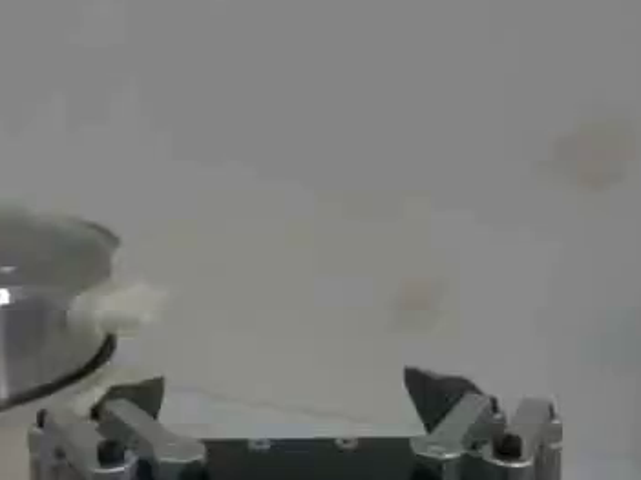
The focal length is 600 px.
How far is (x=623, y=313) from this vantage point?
25.77 inches

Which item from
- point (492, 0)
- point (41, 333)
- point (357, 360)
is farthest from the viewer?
point (357, 360)

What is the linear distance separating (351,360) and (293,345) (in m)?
0.068

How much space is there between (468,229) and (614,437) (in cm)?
27.8

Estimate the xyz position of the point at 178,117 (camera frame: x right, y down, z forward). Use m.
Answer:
(-0.164, -0.139, 0.667)

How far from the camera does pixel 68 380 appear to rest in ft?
1.044

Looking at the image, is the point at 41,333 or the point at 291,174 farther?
the point at 291,174

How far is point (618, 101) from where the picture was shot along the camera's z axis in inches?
24.54

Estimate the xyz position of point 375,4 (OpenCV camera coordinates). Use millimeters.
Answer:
(55, -244, 626)

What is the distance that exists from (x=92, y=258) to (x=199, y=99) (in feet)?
1.211

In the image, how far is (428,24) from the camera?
0.625 meters

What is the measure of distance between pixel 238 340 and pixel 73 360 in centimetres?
37.0

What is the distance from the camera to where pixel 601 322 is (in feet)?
2.155

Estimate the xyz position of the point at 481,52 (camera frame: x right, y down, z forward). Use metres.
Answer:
(0.161, -0.191, 0.625)

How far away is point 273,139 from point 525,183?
0.882 feet

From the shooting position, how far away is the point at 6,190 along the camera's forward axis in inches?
27.40

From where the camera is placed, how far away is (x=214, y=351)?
0.692 metres

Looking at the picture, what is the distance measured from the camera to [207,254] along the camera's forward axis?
0.679m

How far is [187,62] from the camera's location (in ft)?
2.163

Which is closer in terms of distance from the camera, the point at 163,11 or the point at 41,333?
the point at 41,333

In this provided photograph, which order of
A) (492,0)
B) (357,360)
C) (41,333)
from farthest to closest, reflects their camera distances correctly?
(357,360) → (492,0) → (41,333)

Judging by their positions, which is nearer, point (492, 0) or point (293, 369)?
point (492, 0)

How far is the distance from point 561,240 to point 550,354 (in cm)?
12.5
